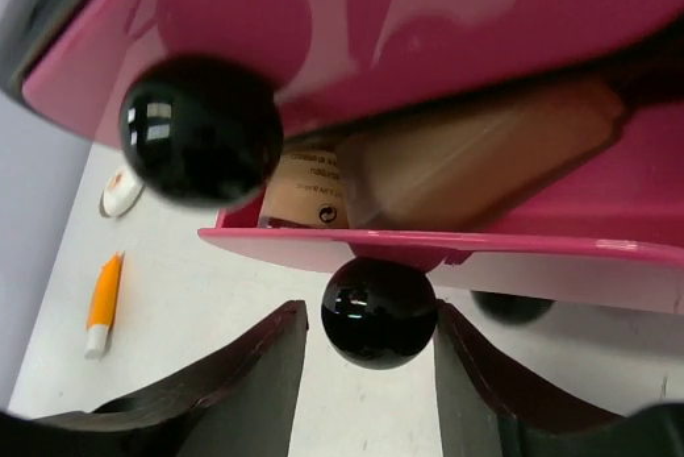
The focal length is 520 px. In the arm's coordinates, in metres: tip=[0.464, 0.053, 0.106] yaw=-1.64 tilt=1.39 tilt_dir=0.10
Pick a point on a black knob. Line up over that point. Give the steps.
Black knob: at (379, 315)
Going straight down, the gripper lands at: (368, 315)
Offset right in the picture ~ 0.019 m
Offset up in the picture ~ -0.008 m
Picture right, in the arm's axes = (cos(yaw), sin(yaw)) = (cos(-1.64), sin(-1.64)) = (-0.069, -0.998)
Picture up, in the arm's axes = (-sin(yaw), cos(yaw)) = (0.998, -0.069)
Move = offset right * picture right + offset up * picture up = 0.019 * (-0.069, -0.998) + (-0.008) * (0.998, -0.069) = (-0.009, -0.018) m
Target = tip + move = (0.464, 0.053) + (-0.009, -0.018) = (0.455, 0.035) m
Distance to move = sqrt((-0.009)**2 + (-0.018)**2) = 0.02012 m
Already lined up (within 0.02 m)? 0.02012 >= 0.02, so no
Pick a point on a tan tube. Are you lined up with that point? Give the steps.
Tan tube: at (480, 158)
Going straight down, the gripper lands at: (368, 315)
Offset right in the picture ~ 0.048 m
Offset up in the picture ~ 0.025 m
Picture right, in the arm's axes = (cos(yaw), sin(yaw)) = (cos(-1.64), sin(-1.64)) = (-0.069, -0.998)
Picture up, in the arm's axes = (-sin(yaw), cos(yaw)) = (0.998, -0.069)
Move = offset right * picture right + offset up * picture up = 0.048 * (-0.069, -0.998) + 0.025 * (0.998, -0.069) = (0.022, -0.050) m
Target = tip + move = (0.464, 0.053) + (0.022, -0.050) = (0.486, 0.003) m
Distance to move = sqrt(0.022**2 + (-0.050)**2) = 0.055 m
Lined up (within 0.02 m)? 0.055 >= 0.02, so no
